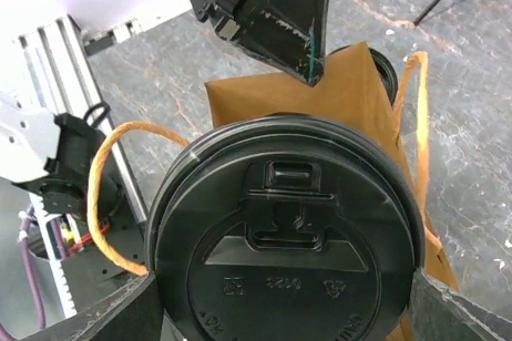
How far apart are the jaw tips and the black lid seen at 284,245? [centimetres] 1.5
How far apart are the jaw tips and the paper bag seen at 346,97? [centimetres] 24.2
